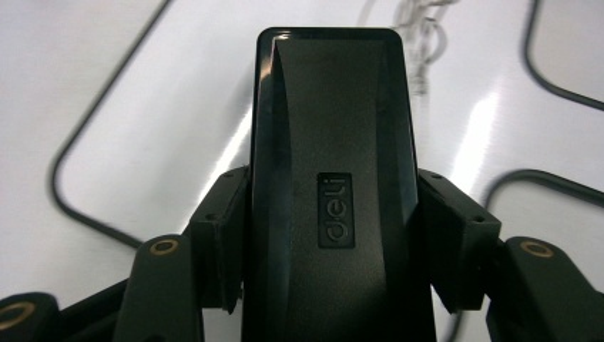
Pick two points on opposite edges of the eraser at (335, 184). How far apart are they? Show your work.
Actual size ≈ 4.3 cm
Edges: (251, 184), (416, 184)
Apparent size = 416 - 251 = 165 px
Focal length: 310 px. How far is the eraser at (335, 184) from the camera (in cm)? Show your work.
Depth = focal length · actual size / apparent size = 310 · 4.3 / 165 = 8.1 cm
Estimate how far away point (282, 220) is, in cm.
7.6
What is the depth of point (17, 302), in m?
0.051
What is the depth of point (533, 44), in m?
0.139
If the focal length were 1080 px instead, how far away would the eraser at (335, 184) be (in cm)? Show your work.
Depth = focal length · actual size / apparent size = 1080 · 4.3 / 165 = 28.1 cm
